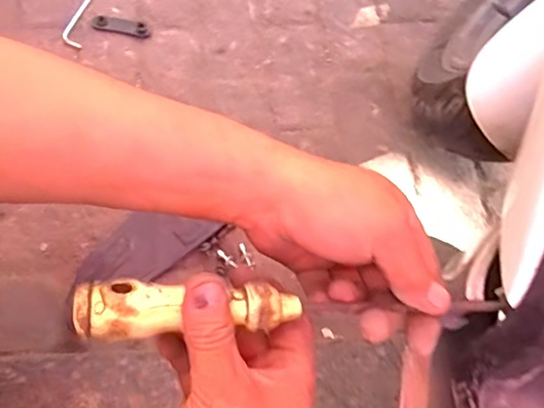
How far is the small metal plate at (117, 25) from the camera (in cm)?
82.3
